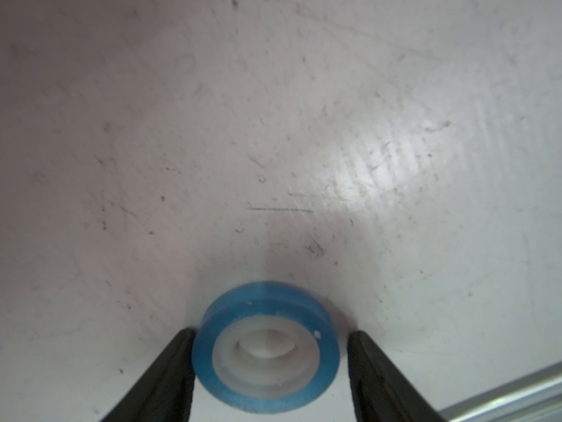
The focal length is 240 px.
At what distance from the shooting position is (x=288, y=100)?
0.068 metres

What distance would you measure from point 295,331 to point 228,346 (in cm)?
2.6

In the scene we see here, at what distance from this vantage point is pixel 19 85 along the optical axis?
64 millimetres

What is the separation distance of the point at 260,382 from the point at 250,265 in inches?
1.84

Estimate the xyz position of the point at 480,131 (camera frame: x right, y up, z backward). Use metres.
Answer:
(0.058, 0.022, -0.073)

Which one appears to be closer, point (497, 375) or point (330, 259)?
point (330, 259)

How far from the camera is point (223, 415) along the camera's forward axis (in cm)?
11.3

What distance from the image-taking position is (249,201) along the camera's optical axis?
0.077 m

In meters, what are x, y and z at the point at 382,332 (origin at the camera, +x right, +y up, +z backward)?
(0.040, -0.045, -0.098)

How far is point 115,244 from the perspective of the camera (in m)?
0.081

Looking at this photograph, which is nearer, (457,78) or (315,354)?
(457,78)

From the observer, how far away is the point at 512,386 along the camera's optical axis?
112mm

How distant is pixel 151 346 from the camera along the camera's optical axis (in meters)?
0.097

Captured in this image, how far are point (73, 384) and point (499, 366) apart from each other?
0.598 feet

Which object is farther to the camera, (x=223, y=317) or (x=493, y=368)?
(x=493, y=368)

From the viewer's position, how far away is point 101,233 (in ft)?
0.261

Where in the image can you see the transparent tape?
(266, 349)

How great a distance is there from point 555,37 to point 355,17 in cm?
5.3
